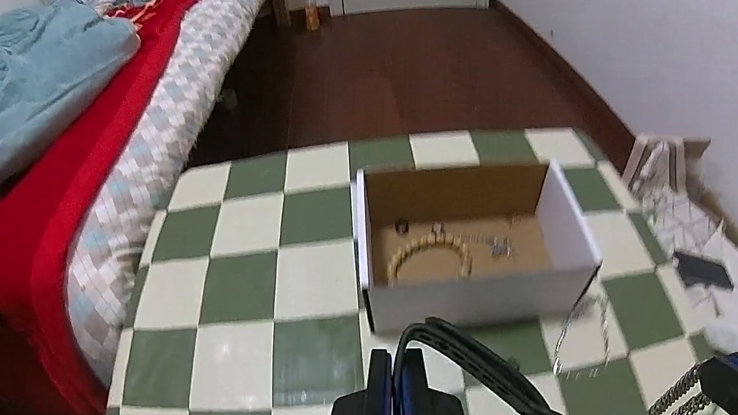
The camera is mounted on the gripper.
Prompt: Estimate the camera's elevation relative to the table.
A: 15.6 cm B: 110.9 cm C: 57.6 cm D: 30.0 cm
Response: D

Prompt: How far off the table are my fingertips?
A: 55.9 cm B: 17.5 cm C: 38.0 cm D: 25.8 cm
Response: B

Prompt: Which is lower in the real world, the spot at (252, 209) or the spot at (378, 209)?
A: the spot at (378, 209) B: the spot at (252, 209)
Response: B

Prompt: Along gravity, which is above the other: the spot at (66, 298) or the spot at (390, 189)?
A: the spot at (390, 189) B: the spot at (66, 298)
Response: A

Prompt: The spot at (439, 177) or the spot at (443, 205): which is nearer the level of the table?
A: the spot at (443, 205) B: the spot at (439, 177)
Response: A

